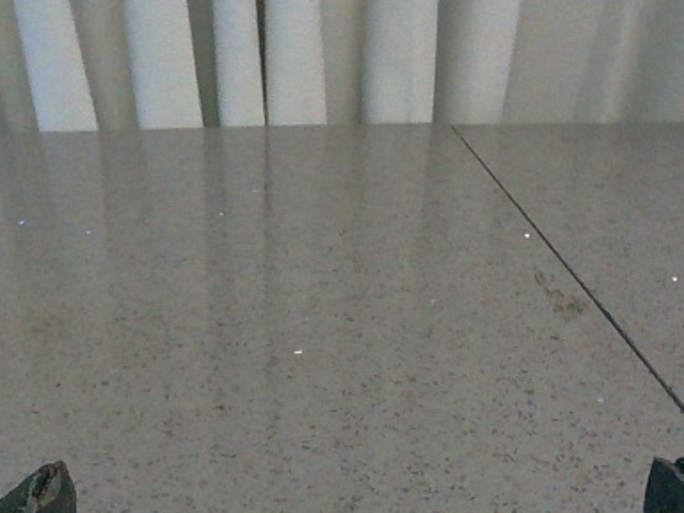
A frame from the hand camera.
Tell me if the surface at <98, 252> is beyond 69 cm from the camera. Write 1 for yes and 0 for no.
0
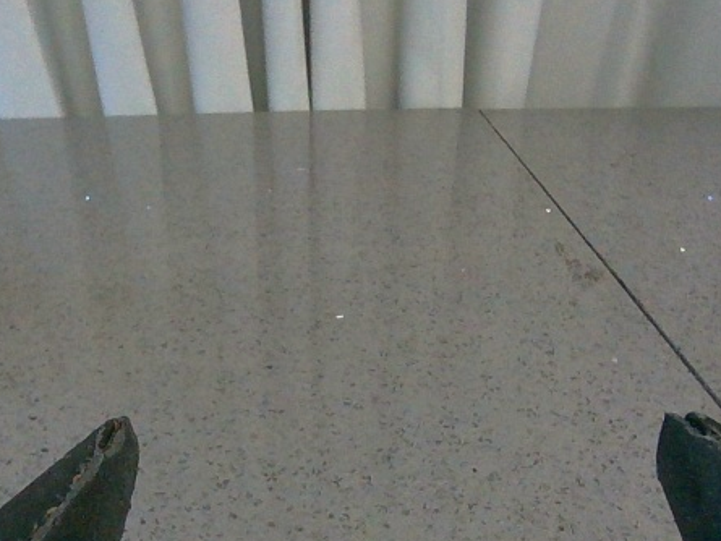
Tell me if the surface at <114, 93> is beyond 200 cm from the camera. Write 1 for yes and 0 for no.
0
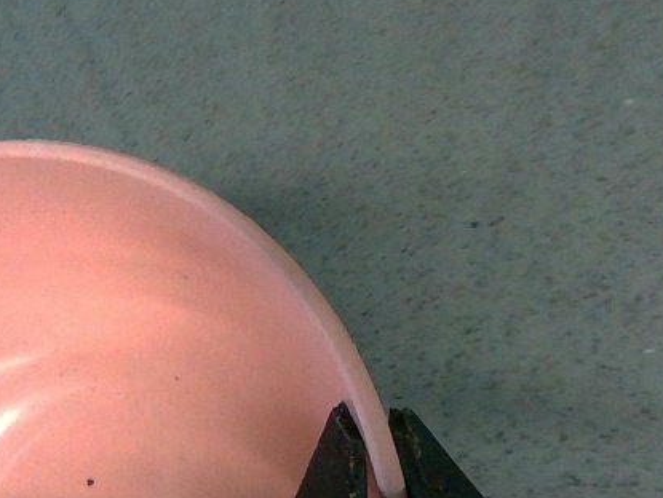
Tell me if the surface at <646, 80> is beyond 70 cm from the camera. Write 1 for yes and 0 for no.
0
